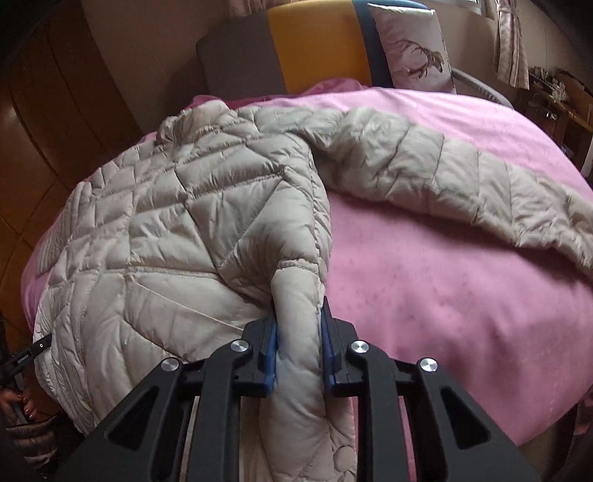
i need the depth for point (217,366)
About 63 millimeters.
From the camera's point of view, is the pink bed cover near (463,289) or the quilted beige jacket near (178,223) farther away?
The quilted beige jacket is more distant.
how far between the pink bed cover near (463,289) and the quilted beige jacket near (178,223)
They're about 250 millimeters apart.
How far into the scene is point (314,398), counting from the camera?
It's about 75 millimeters away.
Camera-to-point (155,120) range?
The depth is 1234 millimeters.
